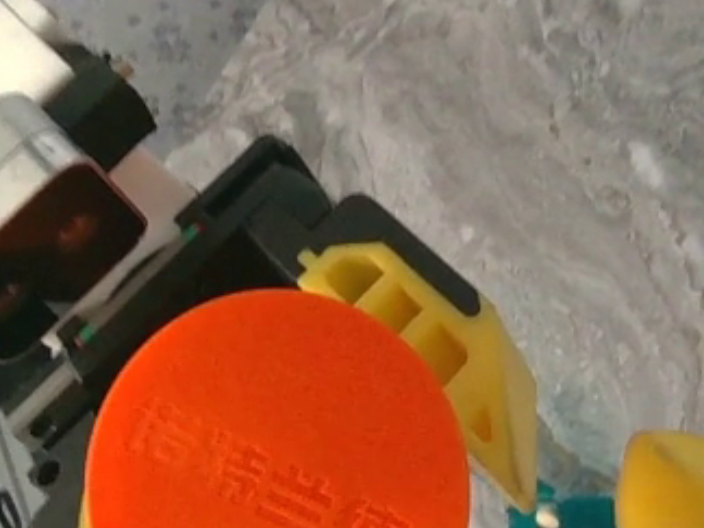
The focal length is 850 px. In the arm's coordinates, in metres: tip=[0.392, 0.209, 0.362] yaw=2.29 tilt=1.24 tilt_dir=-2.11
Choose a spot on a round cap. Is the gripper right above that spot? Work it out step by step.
Round cap: at (281, 483)
Going straight down, the gripper lands at: (376, 514)
Offset right in the image ≈ -0.008 m
Offset up in the image ≈ 0.004 m
Image right, in the arm's axes = (cos(yaw), sin(yaw)) = (cos(2.29), sin(2.29)) = (-0.659, 0.752)
Image up, in the arm's axes = (-sin(yaw), cos(yaw)) = (-0.752, -0.659)
Move = offset right * image right + offset up * image up = -0.008 * (-0.659, 0.752) + 0.004 * (-0.752, -0.659) = (0.002, -0.009) m
New position = tip + move = (0.392, 0.209) + (0.002, -0.009) = (0.394, 0.200) m
Distance to move = sqrt(0.002^2 + (-0.009)^2) = 0.009 m
Lined up (within 0.02 m)? 0.009 < 0.02, so yes
